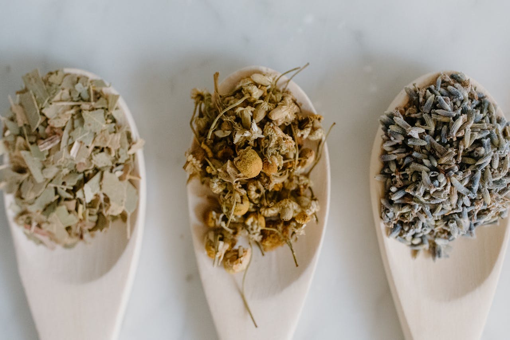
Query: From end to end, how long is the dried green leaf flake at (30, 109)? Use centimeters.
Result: 1.4 cm
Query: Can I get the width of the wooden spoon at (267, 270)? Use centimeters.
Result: 4.8 cm
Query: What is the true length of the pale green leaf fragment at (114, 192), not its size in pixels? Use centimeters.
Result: 1.6 cm
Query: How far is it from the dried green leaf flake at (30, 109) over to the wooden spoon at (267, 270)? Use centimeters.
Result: 11.0 cm
